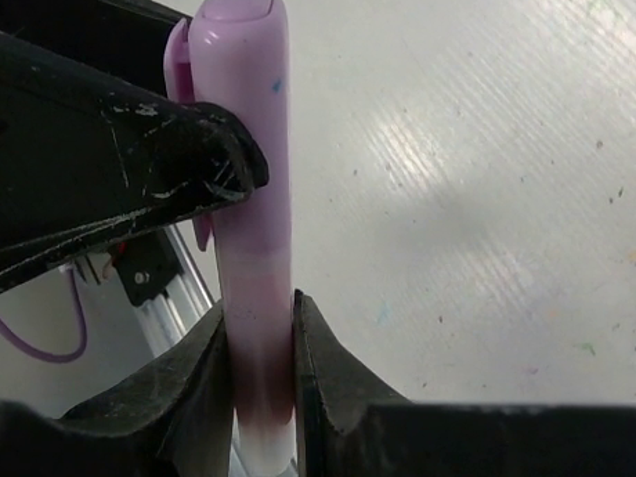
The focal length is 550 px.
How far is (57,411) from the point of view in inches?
22.91

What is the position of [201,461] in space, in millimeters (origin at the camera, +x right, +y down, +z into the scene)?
(-17, 32, 78)

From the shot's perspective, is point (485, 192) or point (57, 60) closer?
point (57, 60)

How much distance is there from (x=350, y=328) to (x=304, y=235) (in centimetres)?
7.3

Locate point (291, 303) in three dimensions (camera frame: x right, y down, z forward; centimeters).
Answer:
(-0.6, 1.4, 11.7)

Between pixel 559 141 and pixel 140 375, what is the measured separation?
0.265m

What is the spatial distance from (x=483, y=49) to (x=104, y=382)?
1.496 feet

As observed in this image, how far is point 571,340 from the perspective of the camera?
0.288m

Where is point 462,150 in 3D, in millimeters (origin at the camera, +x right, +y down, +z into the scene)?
(83, -51, 321)

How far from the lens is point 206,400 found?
80mm

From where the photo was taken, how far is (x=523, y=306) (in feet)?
0.989

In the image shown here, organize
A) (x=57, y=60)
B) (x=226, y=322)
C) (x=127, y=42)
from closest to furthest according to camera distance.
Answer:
(x=57, y=60) → (x=127, y=42) → (x=226, y=322)

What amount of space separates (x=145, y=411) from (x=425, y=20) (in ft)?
1.040

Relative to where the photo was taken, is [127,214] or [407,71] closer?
[127,214]

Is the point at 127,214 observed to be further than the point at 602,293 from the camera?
No

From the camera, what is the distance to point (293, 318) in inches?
4.79

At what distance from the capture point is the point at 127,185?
0.079 meters

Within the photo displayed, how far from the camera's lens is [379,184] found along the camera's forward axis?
35.3cm

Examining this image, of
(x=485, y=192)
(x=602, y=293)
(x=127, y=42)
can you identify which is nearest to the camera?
(x=127, y=42)

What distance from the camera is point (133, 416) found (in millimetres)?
67

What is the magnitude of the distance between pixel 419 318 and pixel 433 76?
14.6 centimetres

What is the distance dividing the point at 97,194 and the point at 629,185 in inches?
10.53

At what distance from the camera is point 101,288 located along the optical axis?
1.752 ft
